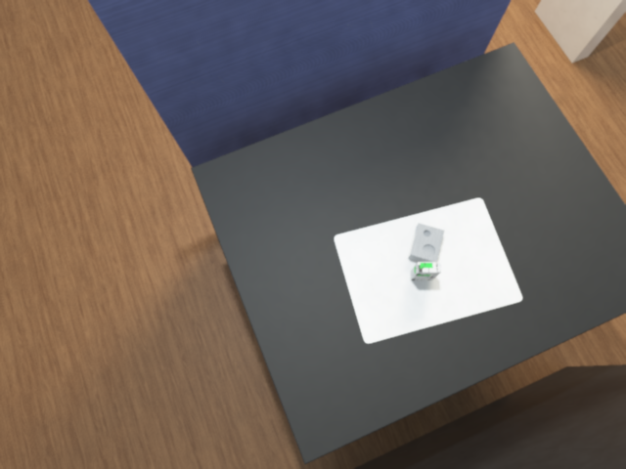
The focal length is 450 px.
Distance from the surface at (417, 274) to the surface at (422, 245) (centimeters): 8.6
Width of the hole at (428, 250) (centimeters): 3.0
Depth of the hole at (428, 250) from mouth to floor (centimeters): 0.7
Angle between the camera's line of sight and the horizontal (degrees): 73
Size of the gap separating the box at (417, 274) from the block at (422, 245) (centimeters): 1.4
